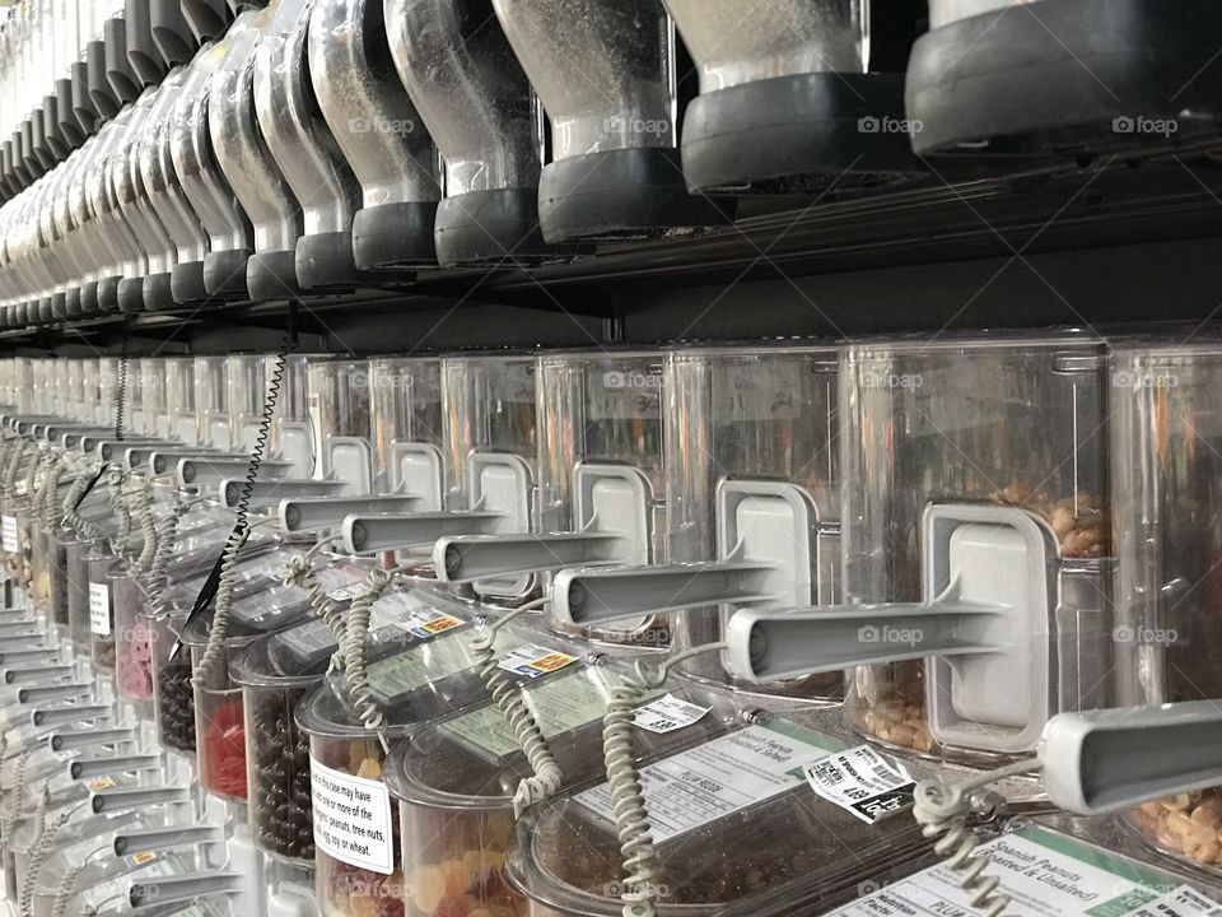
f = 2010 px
(1) please estimate depth for the black rubber cap at (800,134)
Solution: 114 centimetres
(2) Estimate the distance between the camera and the bulk food dispenser bin at (736,503).
Solution: 166 centimetres
(3) Please tell me the depth of the white coiled cord at (517,713) as seen from the camera.
Solution: 167 centimetres
(4) If you stretched a string from the clear plastic bin at (978,460) straight to the white coiled cord at (517,713), how long would it be?
Solution: 47 centimetres
(5) is the clear plastic bin at (978,460) further away than 300 centimetres from cam
Solution: no
